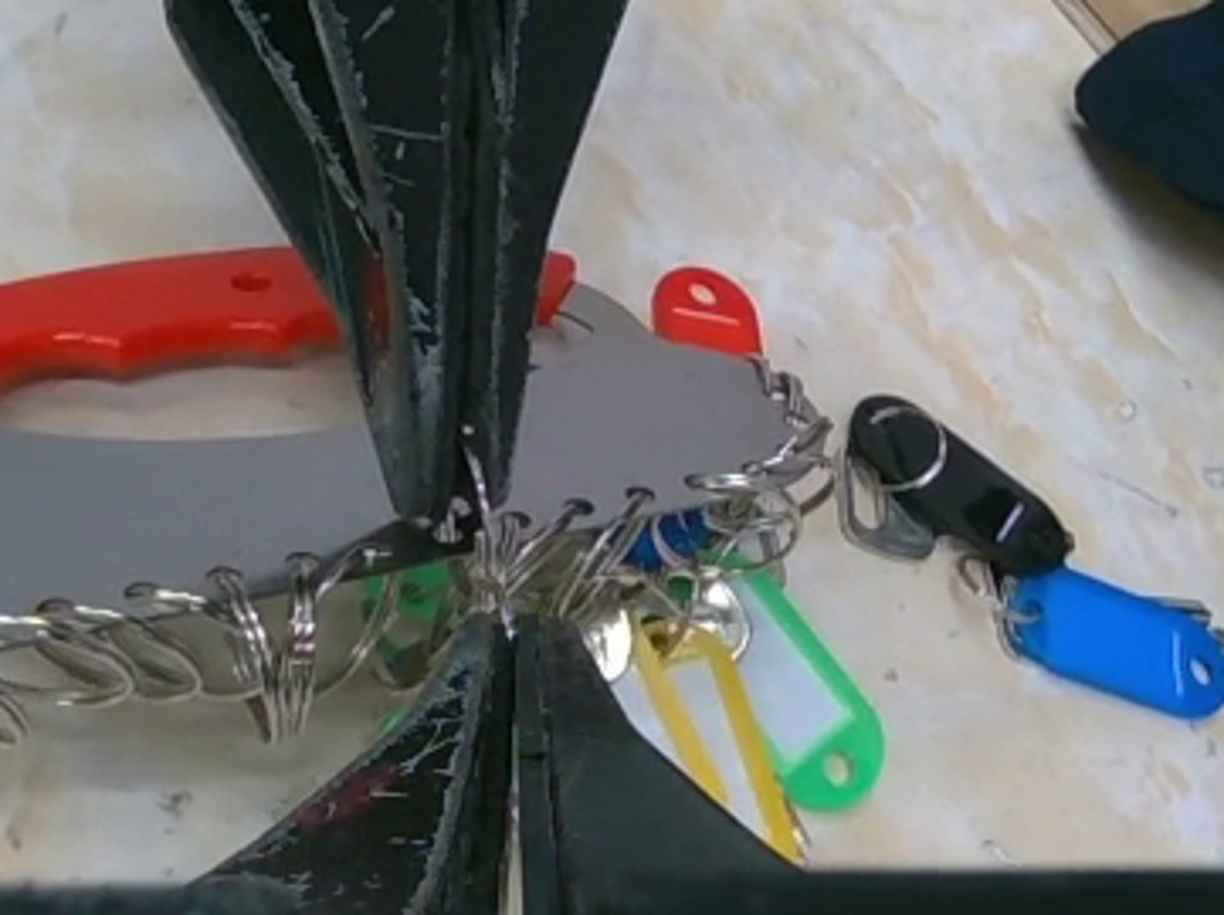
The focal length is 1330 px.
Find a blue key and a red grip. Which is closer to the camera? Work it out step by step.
Blue key: at (1144, 648), depth ≈ 25.3 cm
Red grip: at (140, 316), depth ≈ 20.7 cm
Compare the depths: 20.7 < 25.3
Closer: red grip
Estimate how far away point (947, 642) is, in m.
0.245
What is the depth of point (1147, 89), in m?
0.316
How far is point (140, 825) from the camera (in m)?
0.184
